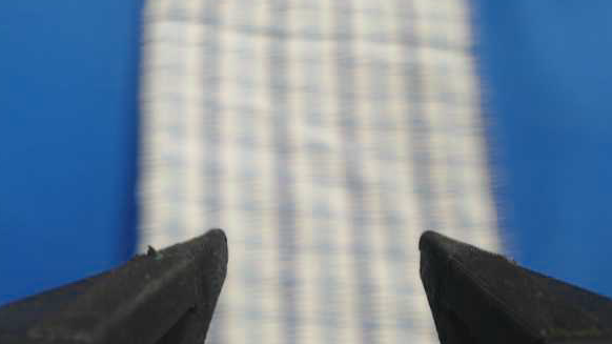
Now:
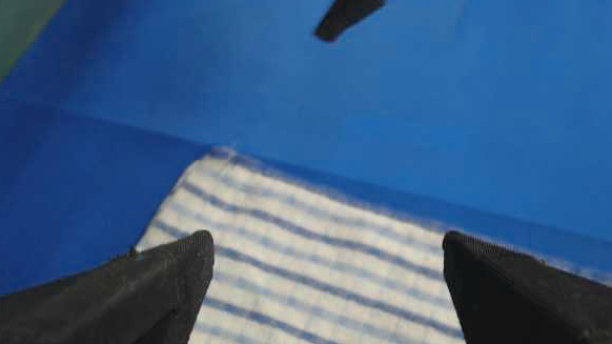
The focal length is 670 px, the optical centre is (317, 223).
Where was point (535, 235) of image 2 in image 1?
out of view
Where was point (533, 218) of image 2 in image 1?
out of view
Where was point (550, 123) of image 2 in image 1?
out of view
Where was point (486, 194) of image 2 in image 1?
out of view
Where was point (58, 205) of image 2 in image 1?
out of view
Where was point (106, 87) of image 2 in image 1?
out of view
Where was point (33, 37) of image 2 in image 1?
out of view
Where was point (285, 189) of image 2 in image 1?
out of view
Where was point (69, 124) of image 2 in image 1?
out of view
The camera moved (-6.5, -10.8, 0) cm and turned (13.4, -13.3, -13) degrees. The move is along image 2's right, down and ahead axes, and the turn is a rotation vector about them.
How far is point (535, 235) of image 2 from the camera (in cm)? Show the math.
Match in image 1: out of view, so can't triangulate
Estimated depth ≈ 34.7 cm
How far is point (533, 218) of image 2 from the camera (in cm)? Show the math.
Match in image 1: out of view, so can't triangulate
Estimated depth ≈ 35.3 cm
